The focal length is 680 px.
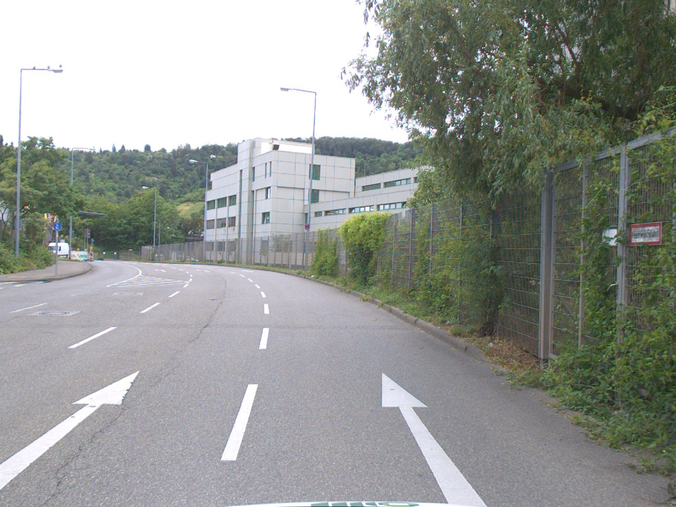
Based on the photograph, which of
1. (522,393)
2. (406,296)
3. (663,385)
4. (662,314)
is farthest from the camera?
(406,296)

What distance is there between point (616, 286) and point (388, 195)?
71587mm

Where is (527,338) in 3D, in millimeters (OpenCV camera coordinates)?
(2984, 1272, 10766)

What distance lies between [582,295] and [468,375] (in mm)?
1697

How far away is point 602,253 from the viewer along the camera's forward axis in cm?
758

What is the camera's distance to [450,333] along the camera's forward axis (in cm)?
1214

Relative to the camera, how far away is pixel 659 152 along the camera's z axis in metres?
6.70

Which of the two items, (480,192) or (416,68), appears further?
(480,192)

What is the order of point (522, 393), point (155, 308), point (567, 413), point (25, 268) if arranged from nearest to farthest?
point (567, 413), point (522, 393), point (155, 308), point (25, 268)

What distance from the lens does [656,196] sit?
259 inches

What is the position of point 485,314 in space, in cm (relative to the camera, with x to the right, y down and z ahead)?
(257, 101, 1191)

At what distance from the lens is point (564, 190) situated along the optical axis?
29.9 ft

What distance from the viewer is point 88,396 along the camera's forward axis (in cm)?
711

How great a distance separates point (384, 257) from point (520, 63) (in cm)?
1502

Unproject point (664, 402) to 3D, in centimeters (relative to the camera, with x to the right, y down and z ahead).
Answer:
(282, 123, 593)

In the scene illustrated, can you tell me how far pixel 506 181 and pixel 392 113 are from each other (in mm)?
2805

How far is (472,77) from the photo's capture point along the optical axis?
9.95m

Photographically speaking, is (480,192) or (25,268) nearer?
(480,192)

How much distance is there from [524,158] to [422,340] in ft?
14.1

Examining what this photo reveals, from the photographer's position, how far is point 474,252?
37.6ft

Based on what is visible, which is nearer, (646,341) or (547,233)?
(646,341)

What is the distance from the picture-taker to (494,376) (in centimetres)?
863

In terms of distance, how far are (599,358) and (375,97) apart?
5.62m
